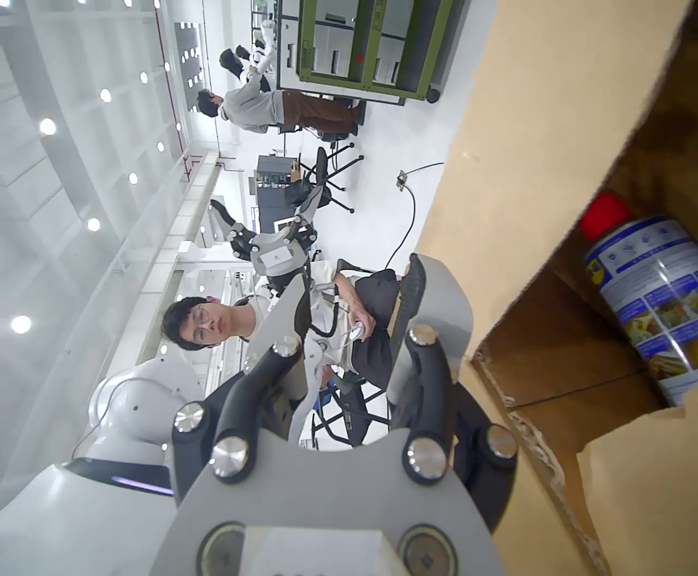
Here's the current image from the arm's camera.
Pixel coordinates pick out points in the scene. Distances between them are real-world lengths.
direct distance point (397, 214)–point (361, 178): 0.9 m
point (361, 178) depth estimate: 2.7 m
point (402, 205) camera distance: 1.9 m
